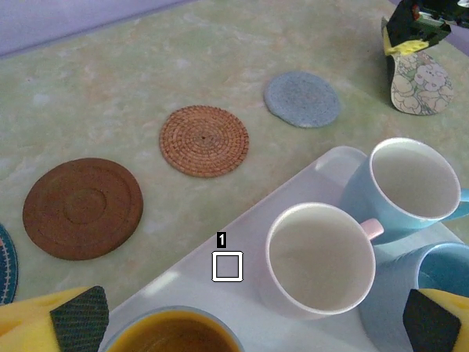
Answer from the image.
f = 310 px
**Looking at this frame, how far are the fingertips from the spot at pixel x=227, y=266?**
Close to 215 millimetres.

